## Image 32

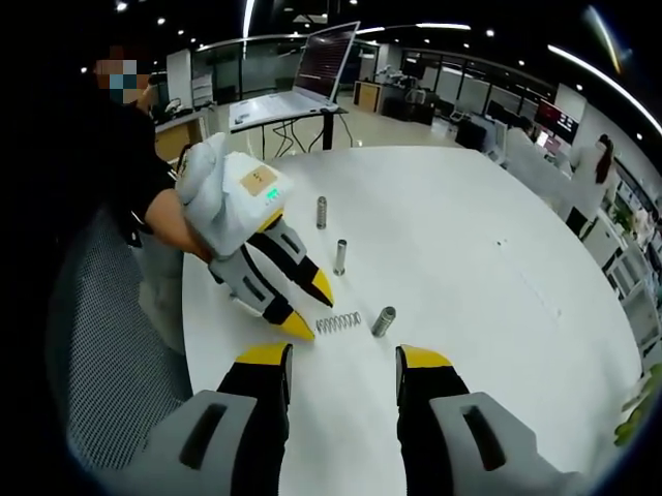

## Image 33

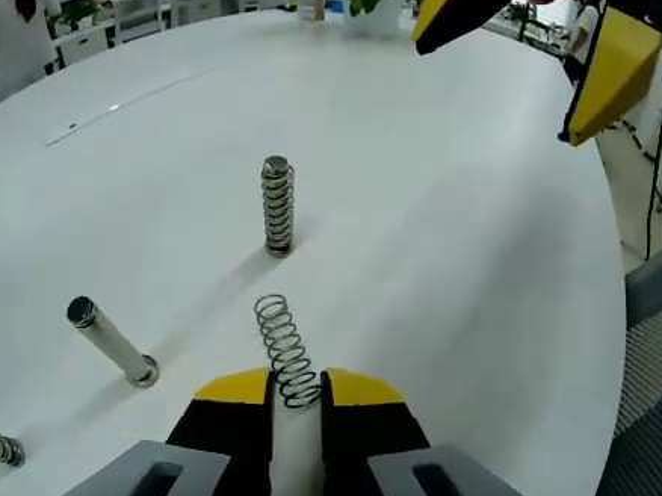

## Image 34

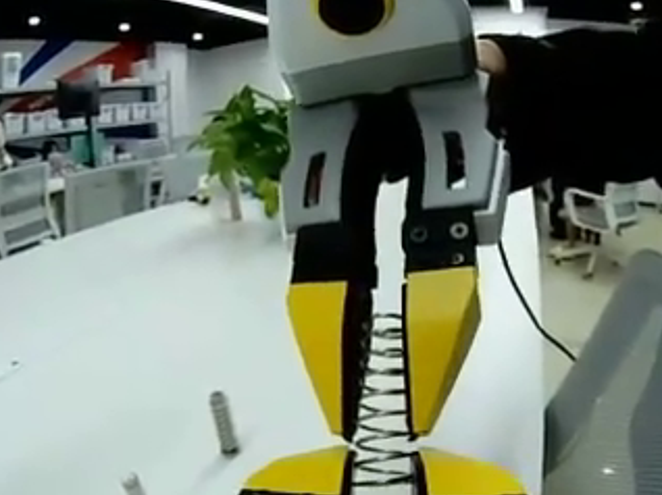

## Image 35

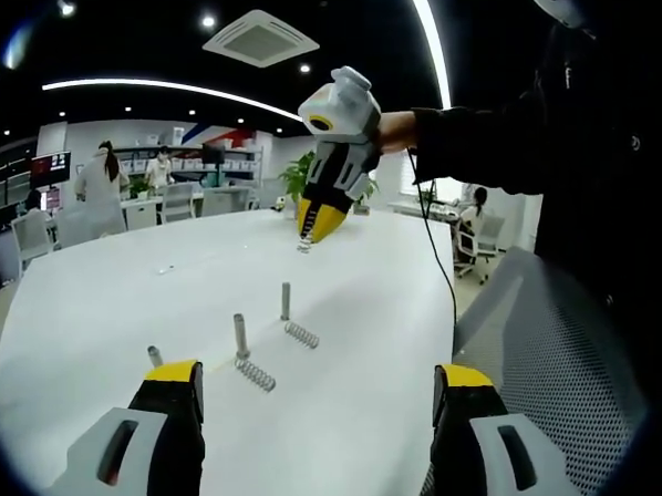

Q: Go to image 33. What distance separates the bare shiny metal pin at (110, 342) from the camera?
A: About 91 mm
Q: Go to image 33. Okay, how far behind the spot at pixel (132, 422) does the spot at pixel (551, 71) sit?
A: About 632 mm
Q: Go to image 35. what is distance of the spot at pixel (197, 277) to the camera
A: About 439 mm
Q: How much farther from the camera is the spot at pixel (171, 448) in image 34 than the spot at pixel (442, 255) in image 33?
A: 142 mm
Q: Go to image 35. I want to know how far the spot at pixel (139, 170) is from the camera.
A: About 3582 mm
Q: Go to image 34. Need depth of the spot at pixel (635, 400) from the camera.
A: About 238 mm
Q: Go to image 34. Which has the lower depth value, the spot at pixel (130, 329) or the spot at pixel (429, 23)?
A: The spot at pixel (429, 23)
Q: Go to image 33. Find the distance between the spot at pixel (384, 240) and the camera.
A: About 193 mm
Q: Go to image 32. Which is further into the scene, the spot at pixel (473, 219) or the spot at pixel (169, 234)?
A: The spot at pixel (473, 219)
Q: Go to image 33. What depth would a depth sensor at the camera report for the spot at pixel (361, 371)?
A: About 138 mm
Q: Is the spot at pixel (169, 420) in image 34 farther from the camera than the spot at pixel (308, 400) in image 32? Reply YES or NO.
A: YES
